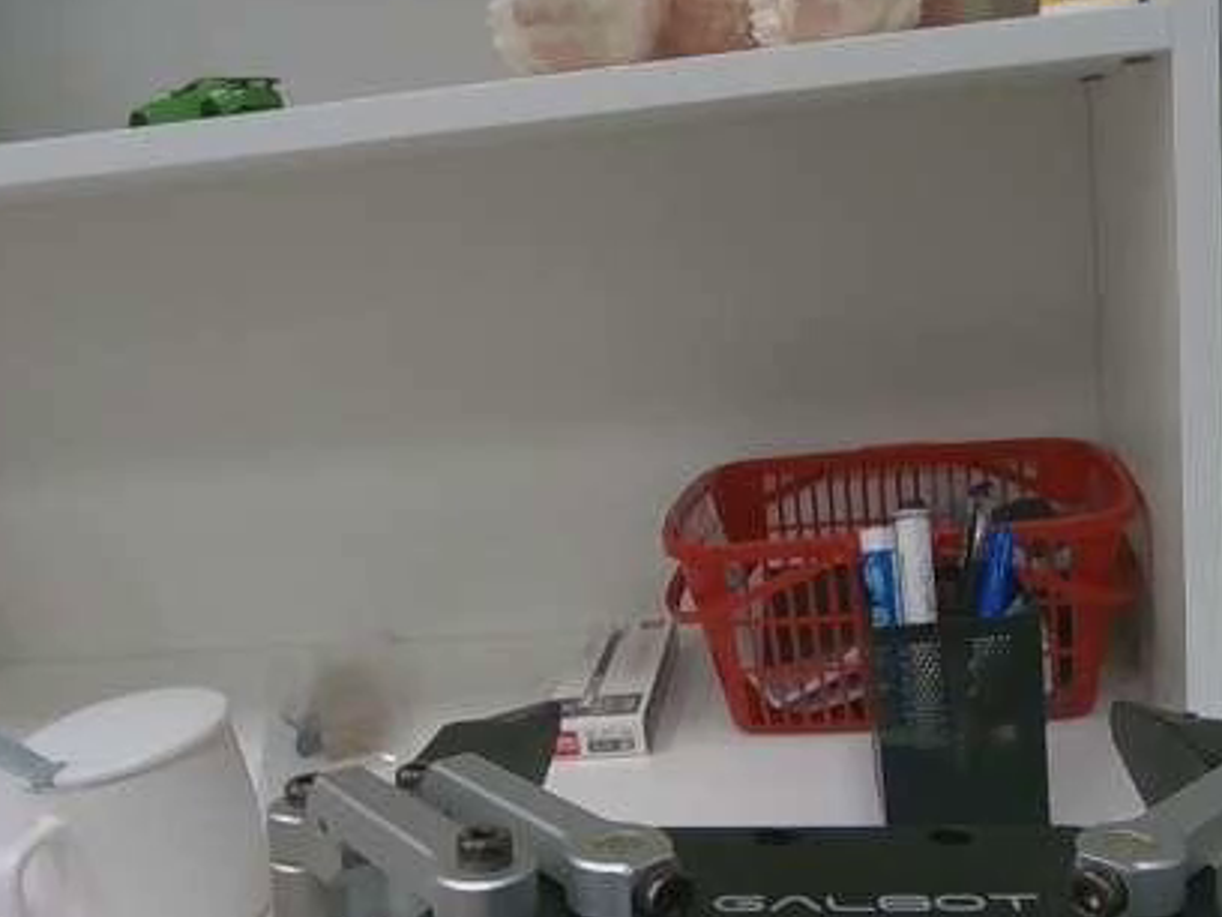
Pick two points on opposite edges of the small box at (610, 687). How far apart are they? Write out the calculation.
Actual span ≈ 6.2 cm
Edges: (558, 687), (663, 687)
Span in the image = 663 − 558 = 105 px
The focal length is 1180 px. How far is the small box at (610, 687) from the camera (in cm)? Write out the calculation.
Distance from the camera = focal length × actual span / span in the image = 1180 × 6.2 / 105 = 69.7 cm
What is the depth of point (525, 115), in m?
0.497
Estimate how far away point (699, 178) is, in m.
0.727
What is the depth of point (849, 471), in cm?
75.0
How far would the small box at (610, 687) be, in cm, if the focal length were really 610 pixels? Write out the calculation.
Distance from the camera = focal length × actual span / span in the image = 610 × 6.2 / 105 = 36.0 cm
